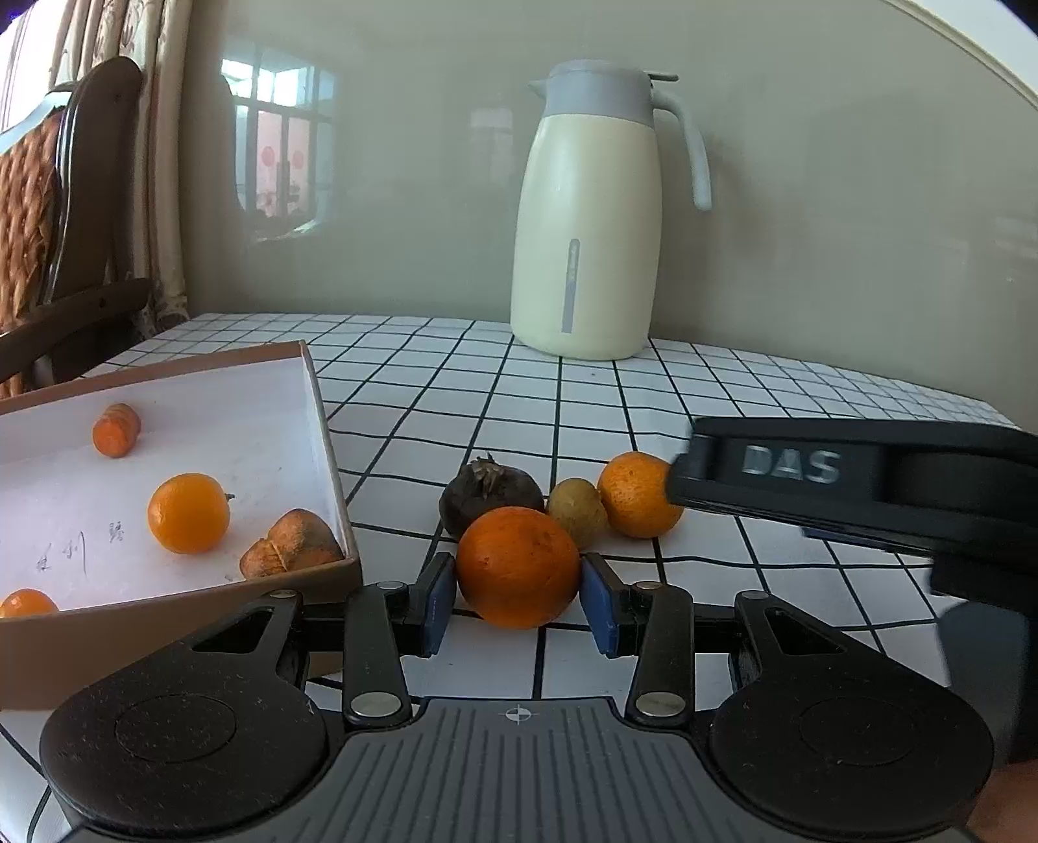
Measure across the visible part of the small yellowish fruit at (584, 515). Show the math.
Physical span ≈ 2.9 cm
Endpoints: (558, 484), (602, 537)
Span in the image = sqrt((602 - 558)^2 + (537 - 484)^2) = 69 px
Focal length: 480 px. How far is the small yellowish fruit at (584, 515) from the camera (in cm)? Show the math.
Distance = focal length * physical span / span in the image = 480 * 2.9 / 69 = 20.2 cm
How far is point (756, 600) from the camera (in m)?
0.088
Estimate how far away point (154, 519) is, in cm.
15.1
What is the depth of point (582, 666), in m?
0.147
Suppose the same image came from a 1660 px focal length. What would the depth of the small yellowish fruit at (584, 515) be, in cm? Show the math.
Distance = focal length * physical span / span in the image = 1660 * 2.9 / 69 = 69.8 cm
